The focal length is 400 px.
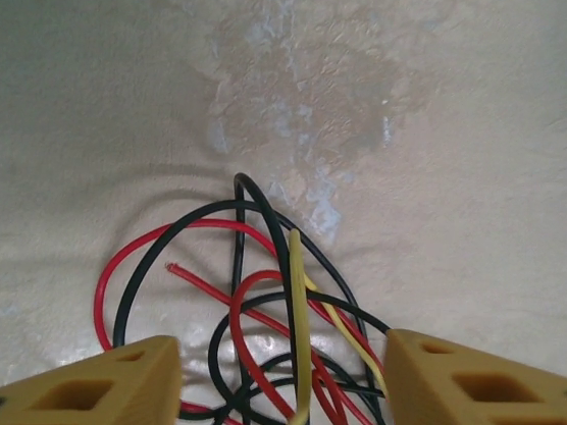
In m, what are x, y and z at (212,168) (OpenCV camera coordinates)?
(-0.026, -0.016, 0.142)

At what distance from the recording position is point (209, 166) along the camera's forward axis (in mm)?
142

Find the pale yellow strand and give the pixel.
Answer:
(301, 349)

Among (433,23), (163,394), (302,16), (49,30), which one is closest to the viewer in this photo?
(163,394)

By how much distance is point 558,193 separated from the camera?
0.687ft

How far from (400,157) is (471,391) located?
11.3 centimetres

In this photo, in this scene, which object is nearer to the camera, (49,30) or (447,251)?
(49,30)

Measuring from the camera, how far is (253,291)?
15.7 cm

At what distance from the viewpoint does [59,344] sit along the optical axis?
0.135 meters

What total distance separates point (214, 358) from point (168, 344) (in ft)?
0.245

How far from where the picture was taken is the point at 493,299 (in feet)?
0.678

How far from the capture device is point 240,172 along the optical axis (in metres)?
0.146

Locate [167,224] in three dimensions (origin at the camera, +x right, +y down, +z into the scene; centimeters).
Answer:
(-4.1, 0.4, 13.8)

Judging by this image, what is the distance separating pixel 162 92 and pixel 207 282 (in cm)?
7.0

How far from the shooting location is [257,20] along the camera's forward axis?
0.138m

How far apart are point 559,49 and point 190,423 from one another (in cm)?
23.8

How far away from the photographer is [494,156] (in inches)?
7.43

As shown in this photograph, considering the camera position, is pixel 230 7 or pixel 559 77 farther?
pixel 559 77
